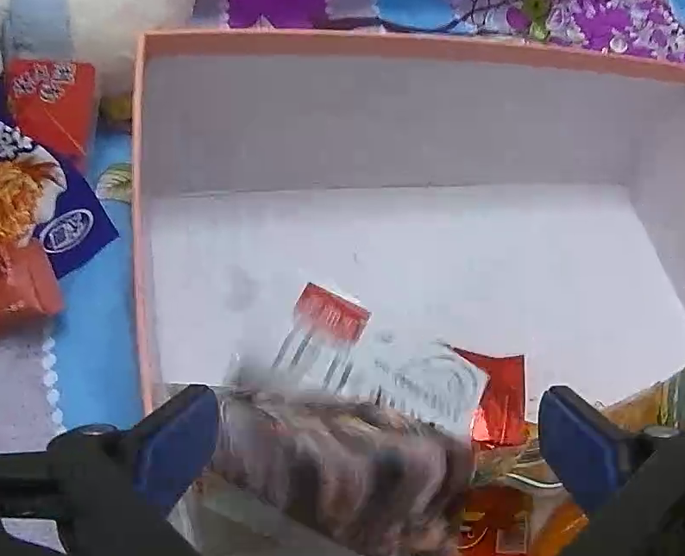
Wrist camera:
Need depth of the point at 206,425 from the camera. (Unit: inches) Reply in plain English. The camera is separated from the point at 206,425 by 5.1 inches.
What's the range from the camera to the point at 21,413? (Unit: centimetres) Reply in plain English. The estimated depth of the point at 21,413 from the camera is 26.9 centimetres.
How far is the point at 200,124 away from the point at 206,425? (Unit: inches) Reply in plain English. The estimated distance from the point at 206,425 to the point at 200,124 is 8.3 inches.
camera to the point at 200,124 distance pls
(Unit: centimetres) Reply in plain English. From where the picture was taken, the point at 200,124 is about 30.6 centimetres away.
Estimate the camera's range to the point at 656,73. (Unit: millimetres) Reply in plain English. In camera coordinates, the point at 656,73 has a depth of 336 millimetres.
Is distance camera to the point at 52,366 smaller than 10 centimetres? no
